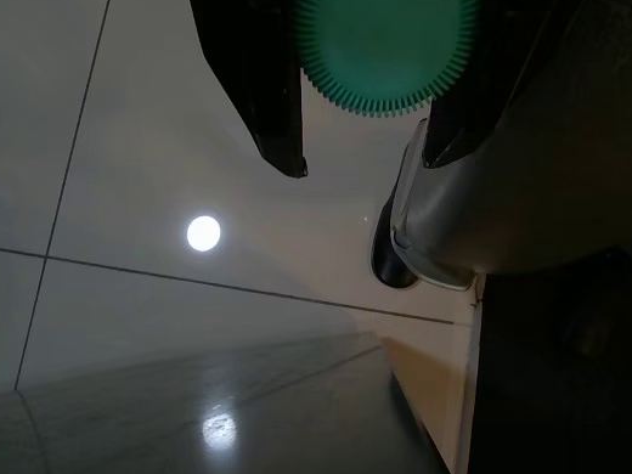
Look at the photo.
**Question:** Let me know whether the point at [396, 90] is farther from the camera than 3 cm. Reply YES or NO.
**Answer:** YES

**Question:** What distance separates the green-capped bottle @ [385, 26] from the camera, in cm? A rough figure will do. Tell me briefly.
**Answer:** Maybe 7 cm.

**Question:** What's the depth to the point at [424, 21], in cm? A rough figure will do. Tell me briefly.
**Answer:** About 7 cm from the camera.

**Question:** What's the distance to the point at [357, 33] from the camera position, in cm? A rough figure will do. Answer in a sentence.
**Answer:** It's 7 cm away.

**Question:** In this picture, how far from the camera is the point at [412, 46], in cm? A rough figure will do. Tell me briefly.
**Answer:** Looks like 7 cm.

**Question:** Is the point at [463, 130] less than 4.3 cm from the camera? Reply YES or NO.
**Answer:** NO

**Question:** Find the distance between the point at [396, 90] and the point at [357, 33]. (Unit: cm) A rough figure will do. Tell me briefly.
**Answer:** Around 1 cm, point to point.

